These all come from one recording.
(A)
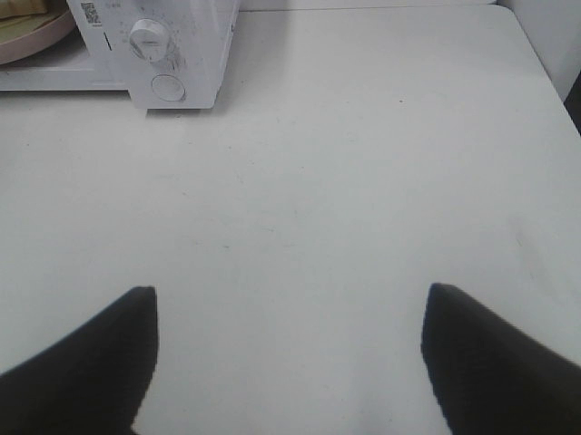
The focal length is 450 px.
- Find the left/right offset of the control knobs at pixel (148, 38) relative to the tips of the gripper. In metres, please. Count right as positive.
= -0.129
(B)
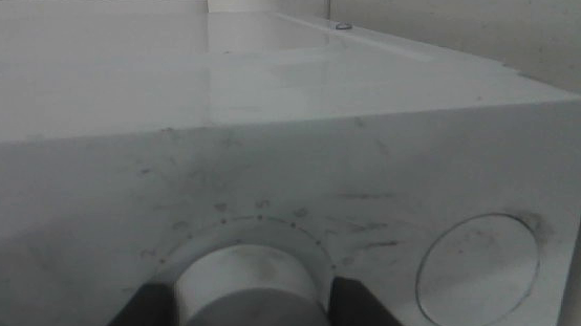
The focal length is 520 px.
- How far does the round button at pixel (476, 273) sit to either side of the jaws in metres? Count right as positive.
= 0.061
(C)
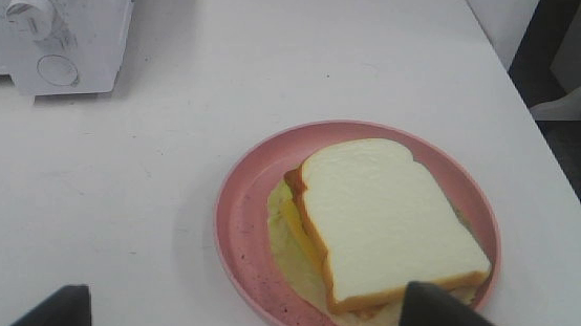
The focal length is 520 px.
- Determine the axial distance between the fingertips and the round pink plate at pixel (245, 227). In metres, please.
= 0.277
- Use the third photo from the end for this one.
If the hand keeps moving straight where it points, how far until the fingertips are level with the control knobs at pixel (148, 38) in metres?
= 0.366
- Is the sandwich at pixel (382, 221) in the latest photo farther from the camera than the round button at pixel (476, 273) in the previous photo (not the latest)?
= Yes
